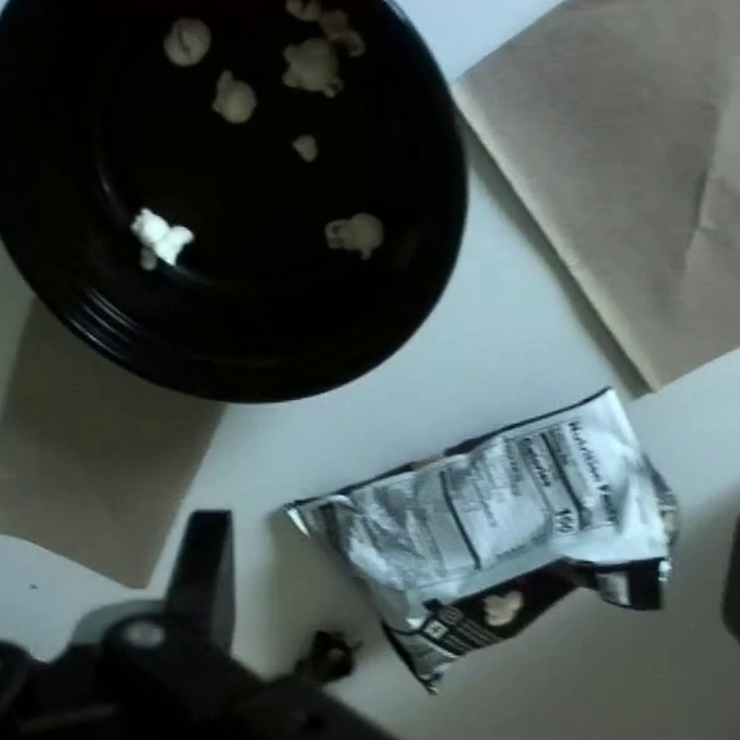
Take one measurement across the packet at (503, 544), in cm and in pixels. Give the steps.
Real span ≈ 15.0 cm
Opposite edges: (366, 595), (666, 484)
Span in pixels = √((666 - 366)² + (595 - 484)²) = 320 px
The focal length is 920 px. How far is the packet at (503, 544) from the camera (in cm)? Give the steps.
Distance from the camera = focal length · real span / span in pixels = 920 · 15.0 / 320 = 43.1 cm
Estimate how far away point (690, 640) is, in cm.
50.7
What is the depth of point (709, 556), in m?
0.469
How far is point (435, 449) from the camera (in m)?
0.455
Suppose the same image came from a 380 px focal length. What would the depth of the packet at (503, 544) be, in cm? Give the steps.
Distance from the camera = focal length · real span / span in pixels = 380 · 15.0 / 320 = 17.8 cm
